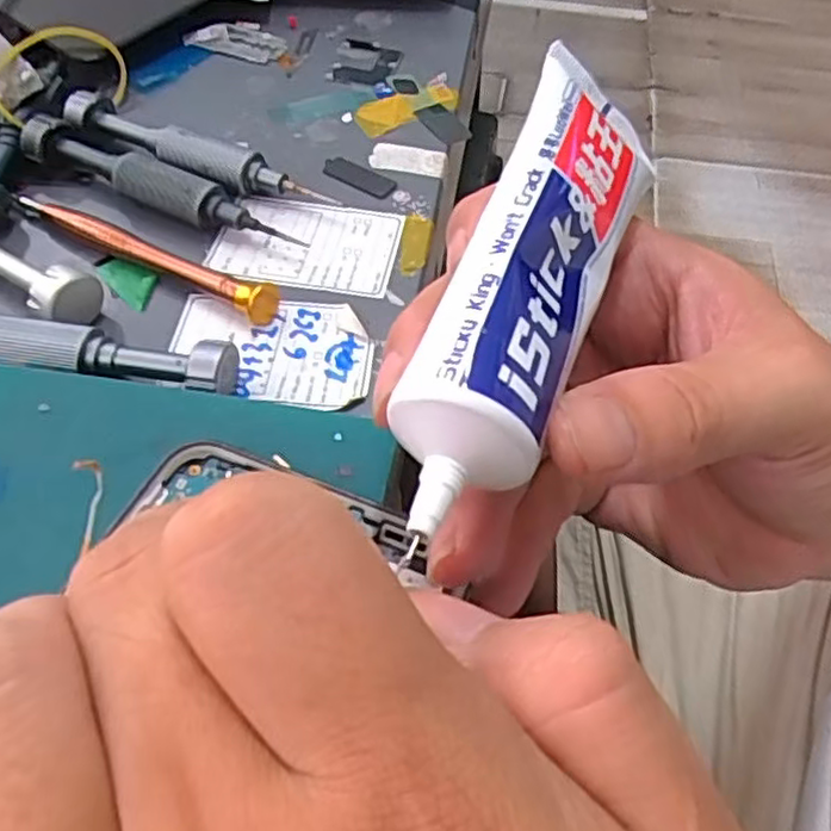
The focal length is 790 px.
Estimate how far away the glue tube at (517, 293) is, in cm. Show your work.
Edge pixels: (609, 102), (410, 536)
Actual span: about 10.5 cm
Span in pixels = sqrt((609 - 410)^2 + (536 - 102)^2) = 477 px
Depth = focal length * actual span / span in pixels = 790 * 10.5 / 477 = 17.4 cm
